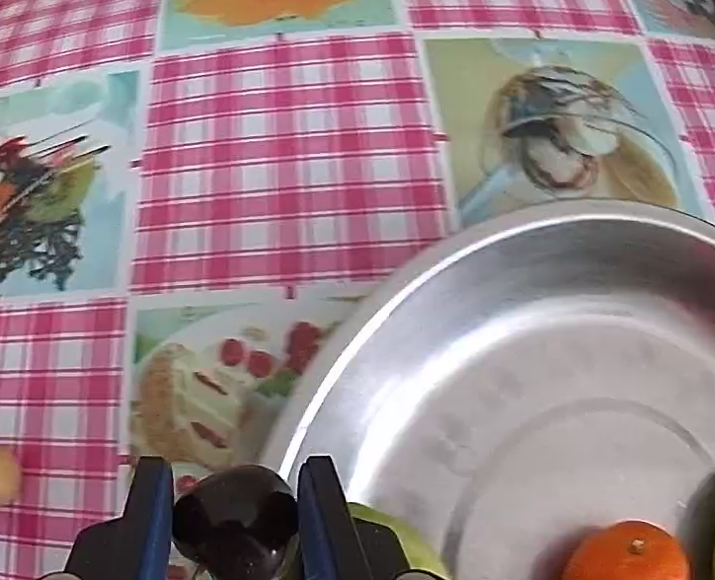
Query: Which one is closer to the lens, the spot at pixel (373, 331) or the spot at pixel (430, 135), in this image?
Result: the spot at pixel (373, 331)
Query: Tell me the distance between the camera and the spot at pixel (0, 232). A rough figure will do.
Result: 23 cm
Query: Guess how far the spot at pixel (709, 354) is from the lens. A rough figure will do.
Result: 20 cm
